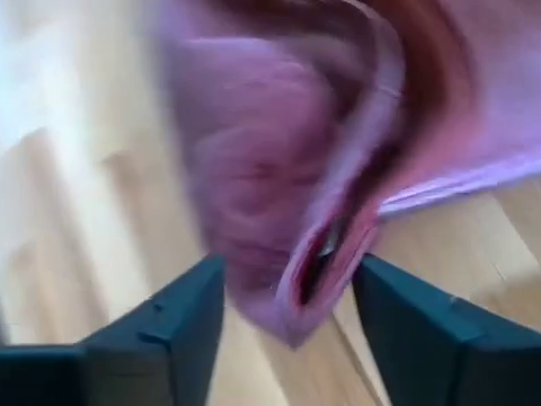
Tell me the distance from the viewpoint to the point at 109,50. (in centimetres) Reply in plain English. From the viewpoint of this photo, the point at 109,50 is 24.2 centimetres away.
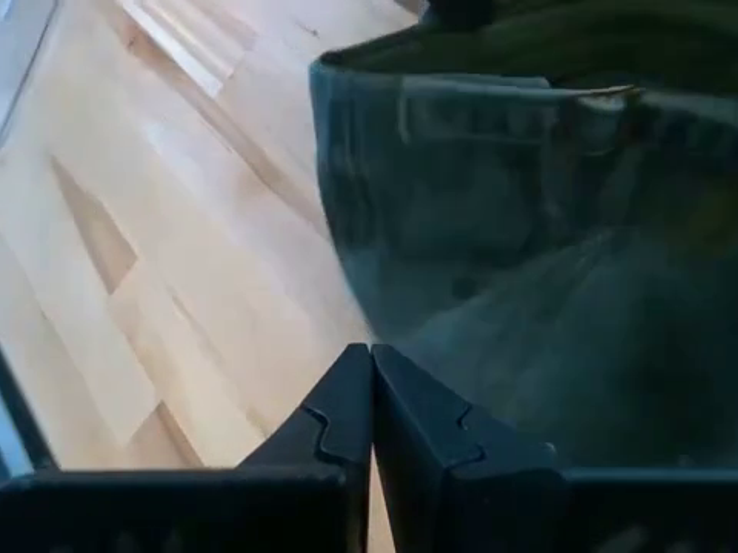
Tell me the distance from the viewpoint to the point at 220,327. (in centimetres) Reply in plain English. From the viewpoint of this photo, the point at 220,327 is 24.1 centimetres away.
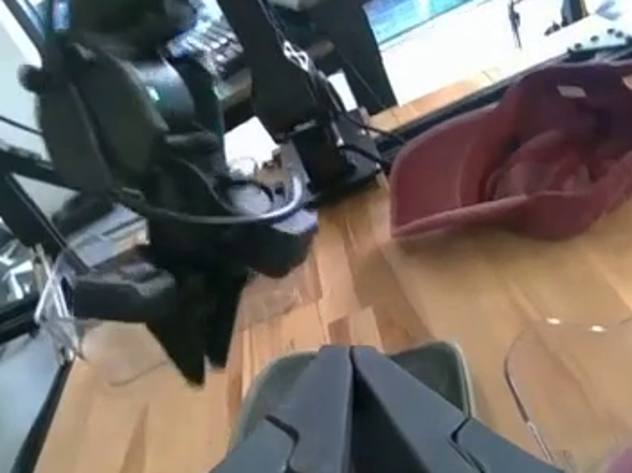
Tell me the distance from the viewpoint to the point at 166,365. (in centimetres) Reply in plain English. From the viewpoint of this photo, the point at 166,365 is 59.4 centimetres away.
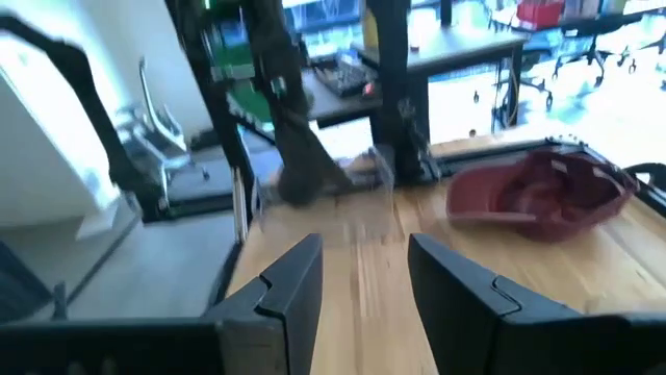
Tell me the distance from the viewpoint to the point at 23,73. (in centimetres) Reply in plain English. From the viewpoint of this photo, the point at 23,73 is 231.3 centimetres away.
